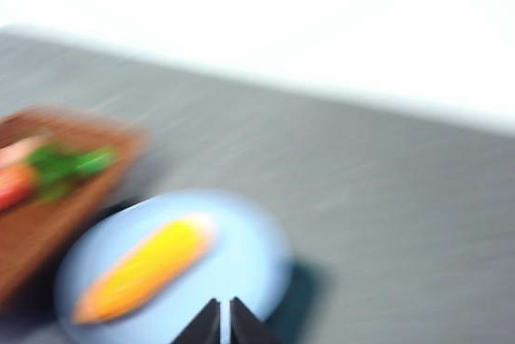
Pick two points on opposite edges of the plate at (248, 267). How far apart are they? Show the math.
Physical span ≈ 24.9 cm
Edges: (57, 316), (279, 231)
Span in pixels = sqrt((279 - 57)^2 + (316 - 231)^2) = 238 px
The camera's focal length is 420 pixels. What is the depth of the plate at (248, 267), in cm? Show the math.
Distance from the camera = focal length * physical span / span in pixels = 420 * 24.9 / 238 = 43.9 cm
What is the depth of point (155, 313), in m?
0.395
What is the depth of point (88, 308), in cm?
37.0
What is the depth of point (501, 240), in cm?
47.9
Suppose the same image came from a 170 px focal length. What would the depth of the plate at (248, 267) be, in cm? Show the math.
Distance from the camera = focal length * physical span / span in pixels = 170 * 24.9 / 238 = 17.8 cm
